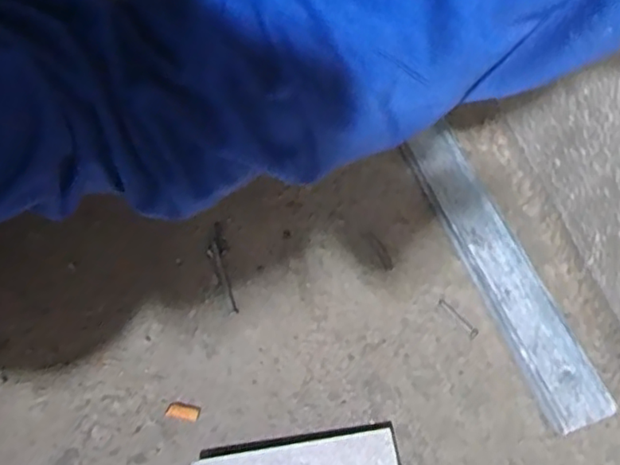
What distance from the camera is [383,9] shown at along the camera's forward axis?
21.7 centimetres

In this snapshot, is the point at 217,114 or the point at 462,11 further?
the point at 217,114

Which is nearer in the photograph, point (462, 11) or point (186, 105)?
point (462, 11)

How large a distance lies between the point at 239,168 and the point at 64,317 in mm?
344

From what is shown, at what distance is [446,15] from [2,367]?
45.5 centimetres

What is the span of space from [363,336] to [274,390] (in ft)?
0.286

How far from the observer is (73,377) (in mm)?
510

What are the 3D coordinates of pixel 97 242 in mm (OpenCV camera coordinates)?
(-195, 9, 568)

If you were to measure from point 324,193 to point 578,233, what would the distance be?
222 millimetres

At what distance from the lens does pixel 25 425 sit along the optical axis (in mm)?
480

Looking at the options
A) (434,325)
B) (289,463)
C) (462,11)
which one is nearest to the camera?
(462,11)

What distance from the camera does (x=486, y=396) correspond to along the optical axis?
0.502 metres

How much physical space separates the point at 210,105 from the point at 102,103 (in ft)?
0.139

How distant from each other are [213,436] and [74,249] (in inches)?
8.44

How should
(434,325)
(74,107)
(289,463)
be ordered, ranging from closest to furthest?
(74,107) → (289,463) → (434,325)

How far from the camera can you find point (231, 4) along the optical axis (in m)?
0.236

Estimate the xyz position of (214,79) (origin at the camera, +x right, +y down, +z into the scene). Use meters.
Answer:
(-0.035, -0.056, 0.227)

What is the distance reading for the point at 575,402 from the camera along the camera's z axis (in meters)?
0.493

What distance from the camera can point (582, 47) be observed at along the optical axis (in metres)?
0.219

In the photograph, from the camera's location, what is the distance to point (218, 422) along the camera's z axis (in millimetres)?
499

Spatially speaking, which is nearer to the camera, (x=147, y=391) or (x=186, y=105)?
(x=186, y=105)

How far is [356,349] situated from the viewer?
1.724ft

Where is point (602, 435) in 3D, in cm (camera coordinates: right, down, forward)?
(22.4, 15.6, 48.6)
